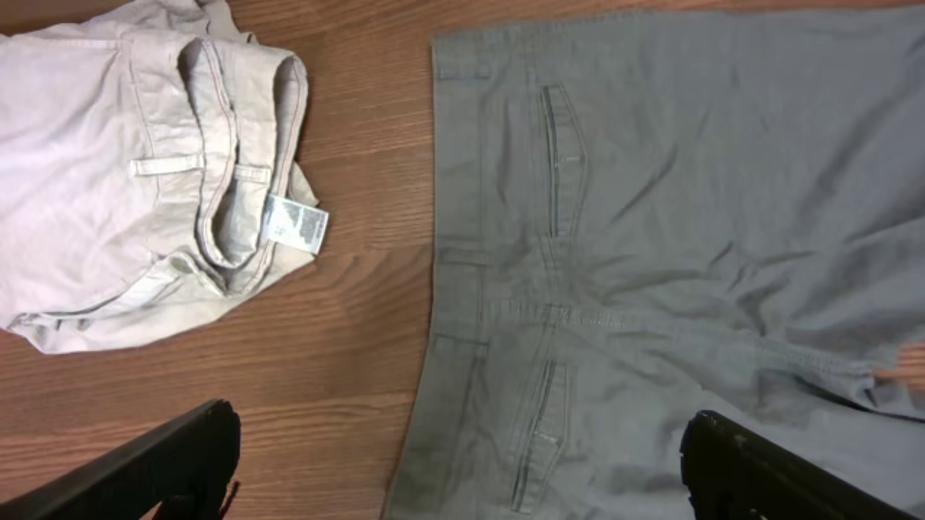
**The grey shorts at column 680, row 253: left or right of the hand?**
right

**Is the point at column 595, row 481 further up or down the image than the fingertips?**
down

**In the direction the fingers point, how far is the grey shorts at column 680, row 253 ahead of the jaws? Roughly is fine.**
29 centimetres

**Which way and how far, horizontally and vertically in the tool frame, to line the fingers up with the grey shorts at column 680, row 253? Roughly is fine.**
right by 18 centimetres / down by 10 centimetres

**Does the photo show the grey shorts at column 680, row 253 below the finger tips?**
no

